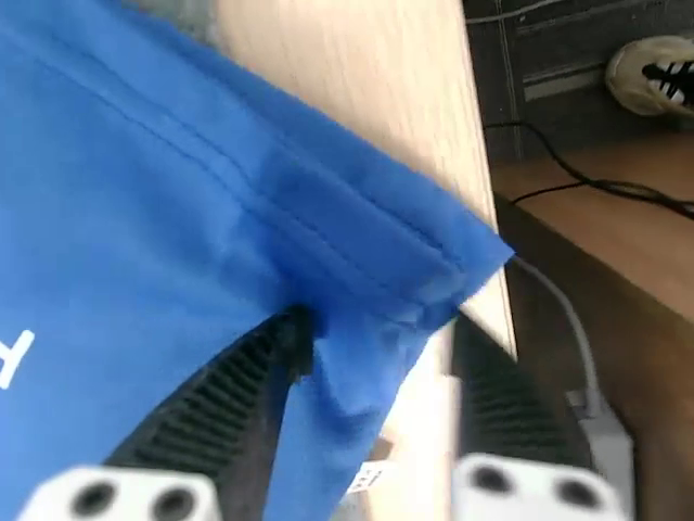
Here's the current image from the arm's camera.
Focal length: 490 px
Question: Which one is closer to the lens, the spot at (568, 18) or the spot at (154, 449), in this image?
Answer: the spot at (154, 449)

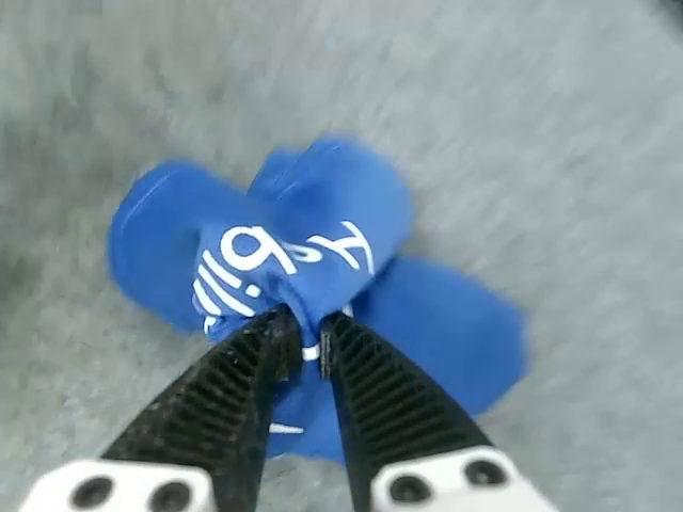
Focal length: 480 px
Question: Which one is closer to the lens, the spot at (530, 46) or the spot at (79, 297), in this image?
Answer: the spot at (79, 297)

